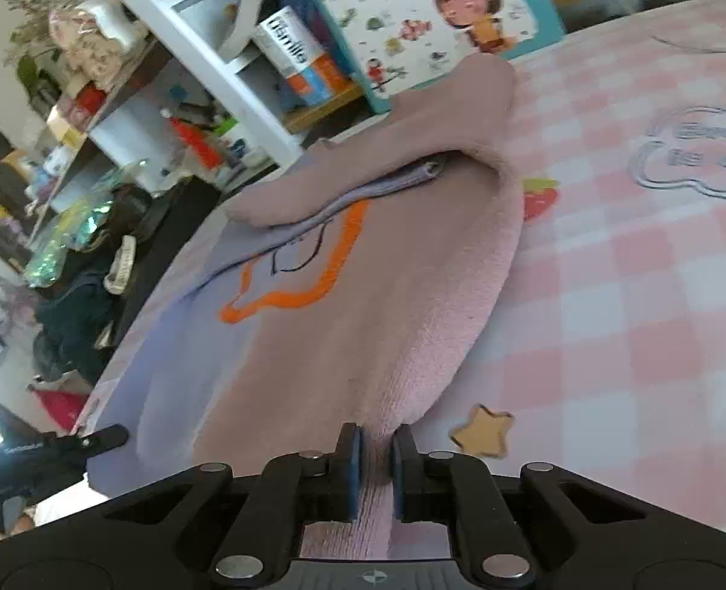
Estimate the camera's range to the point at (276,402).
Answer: Depth: 8.5 inches.
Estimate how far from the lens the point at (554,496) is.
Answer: Depth: 2.8 inches.
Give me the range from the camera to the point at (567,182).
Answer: It's 9.2 inches away.
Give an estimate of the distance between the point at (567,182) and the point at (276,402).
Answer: Just about 7.8 inches.
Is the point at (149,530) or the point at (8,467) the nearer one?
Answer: Looks like the point at (149,530).
